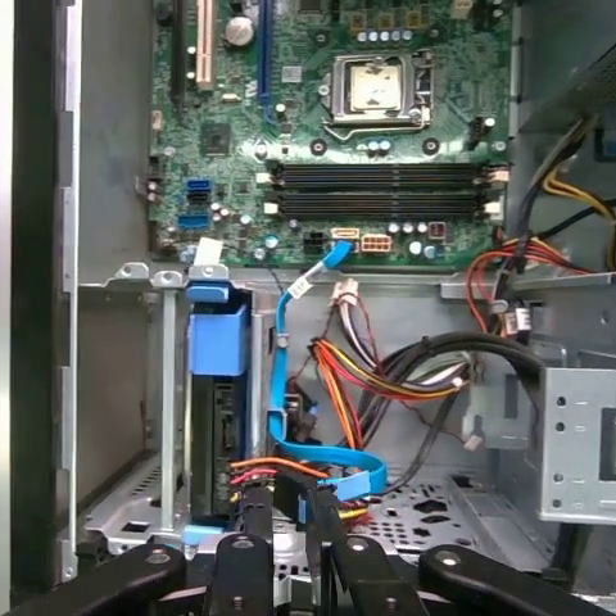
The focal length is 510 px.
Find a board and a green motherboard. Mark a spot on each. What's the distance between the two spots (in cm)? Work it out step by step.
Board: pixel (217, 137), depth ~ 36.5 cm
Green motherboard: pixel (316, 122), depth ~ 35.7 cm
Offset across the image ~ 7.1 cm
Depth offset = 36.5 - 35.7 = 0.8 cm
Distance = sqrt(offset across the image**2 + depth offset**2) = sqrt(7.1**2 + 0.8**2) = 7.1 cm
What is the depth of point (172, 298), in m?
0.228
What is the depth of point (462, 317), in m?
0.356
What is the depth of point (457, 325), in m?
0.357
